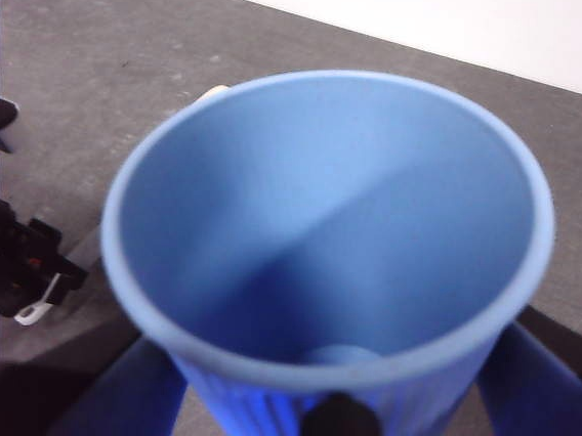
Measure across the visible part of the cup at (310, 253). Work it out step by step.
Physical size ≈ 6.9 cm
Edges: (104, 253), (550, 253)
Size in pixels = 550 − 104 = 446 px
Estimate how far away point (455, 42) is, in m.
0.720
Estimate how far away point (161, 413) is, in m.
0.097
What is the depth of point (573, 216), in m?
0.523
